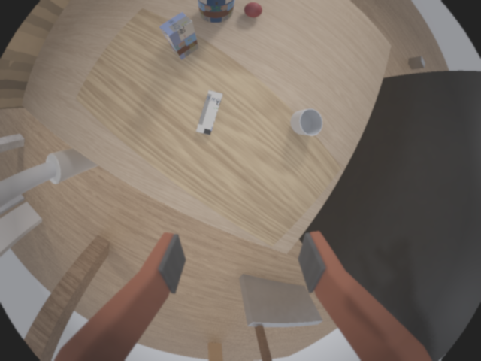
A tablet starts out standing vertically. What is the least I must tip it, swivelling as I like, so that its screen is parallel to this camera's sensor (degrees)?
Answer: Approx. 71°
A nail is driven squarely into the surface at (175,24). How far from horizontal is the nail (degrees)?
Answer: Approx. 90°
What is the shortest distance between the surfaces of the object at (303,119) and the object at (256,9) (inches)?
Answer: Approx. 9.4 inches
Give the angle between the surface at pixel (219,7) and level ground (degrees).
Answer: Approx. 90°
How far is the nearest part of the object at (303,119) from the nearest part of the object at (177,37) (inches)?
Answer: Approx. 9.6 inches
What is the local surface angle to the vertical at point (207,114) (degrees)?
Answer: Approx. 90°
